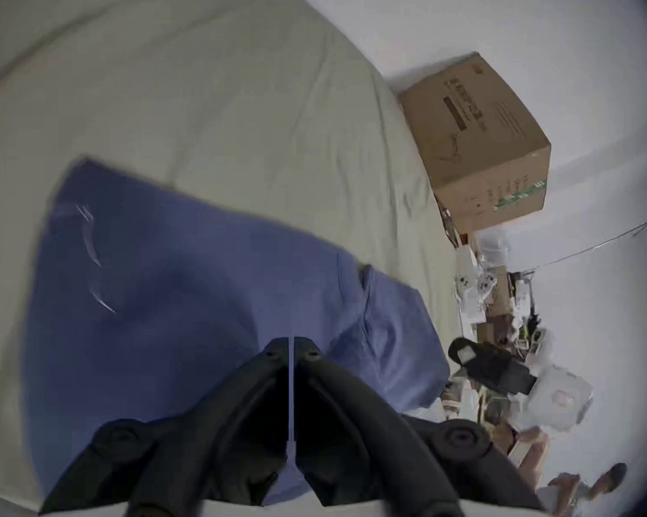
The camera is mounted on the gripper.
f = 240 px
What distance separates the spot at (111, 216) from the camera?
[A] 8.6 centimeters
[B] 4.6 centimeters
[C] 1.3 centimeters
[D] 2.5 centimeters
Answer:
A
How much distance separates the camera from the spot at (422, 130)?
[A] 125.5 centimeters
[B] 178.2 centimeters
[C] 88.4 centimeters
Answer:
C
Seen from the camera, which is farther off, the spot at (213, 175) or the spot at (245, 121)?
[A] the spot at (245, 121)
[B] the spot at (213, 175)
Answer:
A
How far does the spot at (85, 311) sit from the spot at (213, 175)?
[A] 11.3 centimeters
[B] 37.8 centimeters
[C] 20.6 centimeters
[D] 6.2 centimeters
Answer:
A
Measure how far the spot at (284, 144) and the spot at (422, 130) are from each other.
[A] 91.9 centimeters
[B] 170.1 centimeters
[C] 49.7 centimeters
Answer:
A
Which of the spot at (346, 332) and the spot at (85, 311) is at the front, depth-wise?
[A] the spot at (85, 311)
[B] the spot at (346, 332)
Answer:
A
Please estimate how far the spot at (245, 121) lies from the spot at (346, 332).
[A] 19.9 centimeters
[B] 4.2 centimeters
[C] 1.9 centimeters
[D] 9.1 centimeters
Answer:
A
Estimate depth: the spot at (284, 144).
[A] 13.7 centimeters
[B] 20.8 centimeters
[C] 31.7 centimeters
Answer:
B
